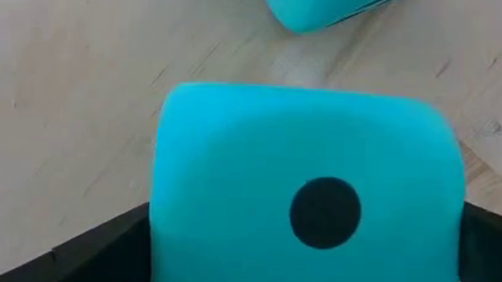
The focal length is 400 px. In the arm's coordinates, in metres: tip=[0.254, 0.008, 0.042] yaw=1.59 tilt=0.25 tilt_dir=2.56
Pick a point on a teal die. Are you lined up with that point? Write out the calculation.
Teal die: pixel (304, 217)
Where the gripper would land: (306, 216)
Error right in the picture: about -0.005 m
Error up in the picture: about 0.006 m
Picture right, in the arm's axes = (cos(yaw), sin(yaw)) = (cos(1.59), sin(1.59)) = (-0.019, 1.000)
Picture up, in the arm's axes = (-sin(yaw), cos(yaw)) = (-1.000, -0.019)
Move = error right * picture right + error up * picture up = -0.005 * (-0.019, 1.000) + 0.006 * (-1.000, -0.019) = (-0.006, -0.005) m
New position = tip + move = (0.254, 0.008) + (-0.006, -0.005) = (0.248, 0.003) m
Length of the move = sqrt((-0.006)^2 + (-0.005)^2) = 0.008 m
Lined up (within 0.02 m)? 0.008 < 0.02, so yes
